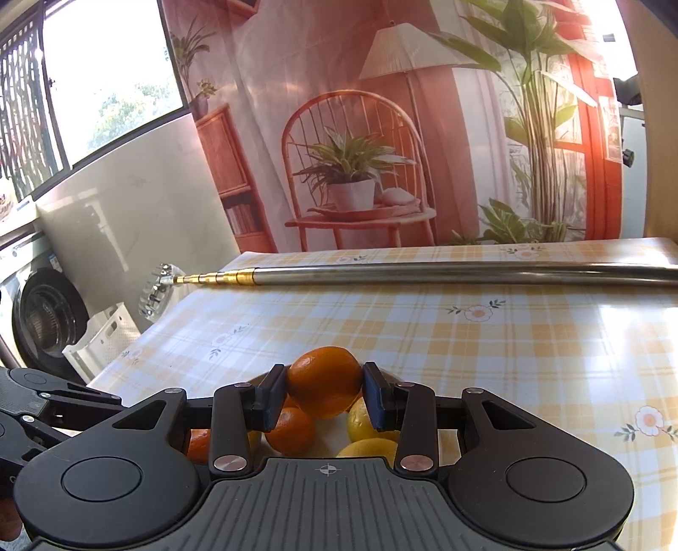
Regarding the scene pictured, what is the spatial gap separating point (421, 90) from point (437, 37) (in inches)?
5.70

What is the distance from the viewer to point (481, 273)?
13.65 inches

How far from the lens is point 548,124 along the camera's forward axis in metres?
0.480

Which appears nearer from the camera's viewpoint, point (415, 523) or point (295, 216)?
point (415, 523)

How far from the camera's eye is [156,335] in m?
0.477

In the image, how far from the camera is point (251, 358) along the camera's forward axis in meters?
0.360

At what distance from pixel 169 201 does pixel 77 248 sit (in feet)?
1.764

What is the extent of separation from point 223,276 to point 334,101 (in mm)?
522

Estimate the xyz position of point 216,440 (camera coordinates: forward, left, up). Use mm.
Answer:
(64, 25, -33)

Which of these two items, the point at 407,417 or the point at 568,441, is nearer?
the point at 568,441

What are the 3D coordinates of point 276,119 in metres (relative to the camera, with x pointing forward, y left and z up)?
(0.798, 0.135, 0.503)

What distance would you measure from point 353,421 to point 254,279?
0.382 m

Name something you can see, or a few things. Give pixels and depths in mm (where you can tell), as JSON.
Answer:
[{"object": "washing machine", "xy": [43, 318]}, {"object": "white perforated crate", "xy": [104, 339], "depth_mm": 989}]

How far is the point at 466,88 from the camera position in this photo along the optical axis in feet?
1.762

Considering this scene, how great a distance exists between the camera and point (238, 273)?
54.2cm

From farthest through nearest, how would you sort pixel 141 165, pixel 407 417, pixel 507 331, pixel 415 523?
pixel 141 165
pixel 507 331
pixel 407 417
pixel 415 523

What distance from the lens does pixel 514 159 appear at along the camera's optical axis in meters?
0.572

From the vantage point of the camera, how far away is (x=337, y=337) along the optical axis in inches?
13.88
